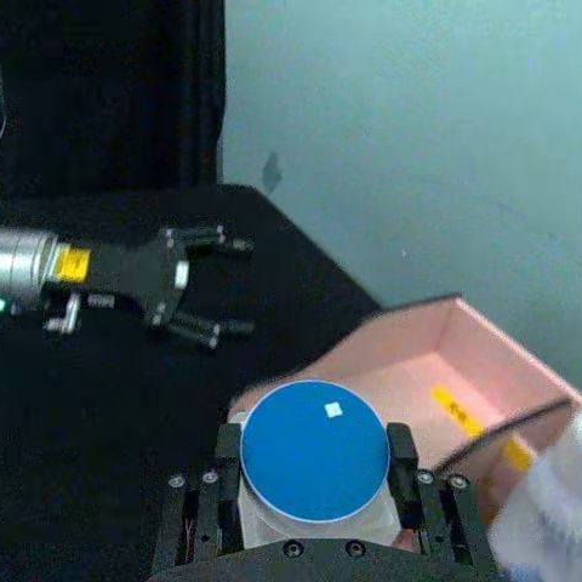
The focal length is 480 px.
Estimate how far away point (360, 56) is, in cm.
54.7
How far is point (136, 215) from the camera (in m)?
0.722
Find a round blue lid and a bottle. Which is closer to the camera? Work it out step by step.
Round blue lid: at (314, 445), depth ≈ 15.1 cm
Bottle: at (568, 515), depth ≈ 19.7 cm
Depths: 15.1 < 19.7
Closer: round blue lid
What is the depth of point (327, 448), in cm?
15.1
